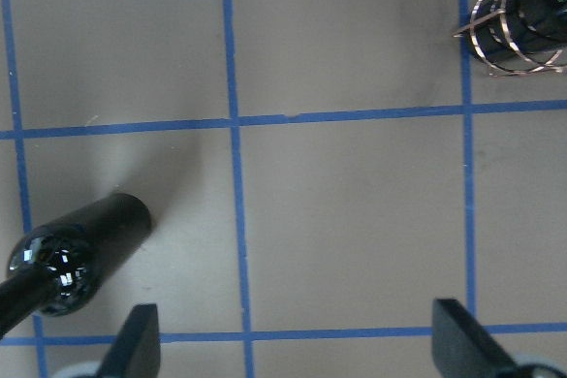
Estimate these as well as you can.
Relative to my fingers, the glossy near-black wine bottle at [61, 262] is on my left.
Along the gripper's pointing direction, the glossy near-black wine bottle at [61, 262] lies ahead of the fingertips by 165 mm.
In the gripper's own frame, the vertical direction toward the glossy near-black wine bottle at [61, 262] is down.
